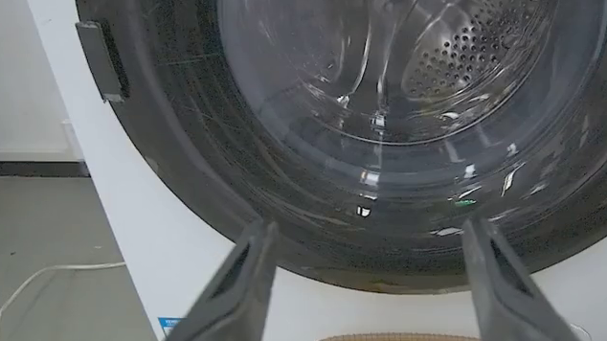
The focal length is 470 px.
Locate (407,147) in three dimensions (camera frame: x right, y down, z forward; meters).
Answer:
(0.101, -0.022, 0.457)

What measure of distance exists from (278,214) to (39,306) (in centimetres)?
61.9

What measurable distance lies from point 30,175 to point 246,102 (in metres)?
1.010

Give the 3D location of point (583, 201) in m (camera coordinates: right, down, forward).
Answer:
(0.238, 0.026, 0.368)

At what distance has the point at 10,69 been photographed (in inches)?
42.73

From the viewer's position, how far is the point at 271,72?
0.433 meters

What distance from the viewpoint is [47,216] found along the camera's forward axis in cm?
108.4

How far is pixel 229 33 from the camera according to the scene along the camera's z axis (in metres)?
0.413

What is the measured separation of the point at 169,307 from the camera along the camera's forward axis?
22.65 inches

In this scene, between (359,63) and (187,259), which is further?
(187,259)

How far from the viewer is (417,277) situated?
43.4 centimetres

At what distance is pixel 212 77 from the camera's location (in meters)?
0.414

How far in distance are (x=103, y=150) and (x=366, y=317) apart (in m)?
0.325

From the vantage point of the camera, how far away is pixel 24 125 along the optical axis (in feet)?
3.794

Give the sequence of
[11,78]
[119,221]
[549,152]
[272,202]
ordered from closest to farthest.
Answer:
[549,152] → [272,202] → [119,221] → [11,78]

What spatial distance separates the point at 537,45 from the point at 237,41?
0.257m

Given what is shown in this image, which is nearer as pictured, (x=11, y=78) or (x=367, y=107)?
(x=367, y=107)

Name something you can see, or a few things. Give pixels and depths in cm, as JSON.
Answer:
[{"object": "perforated steel drum", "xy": [462, 56], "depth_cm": 40.5}]
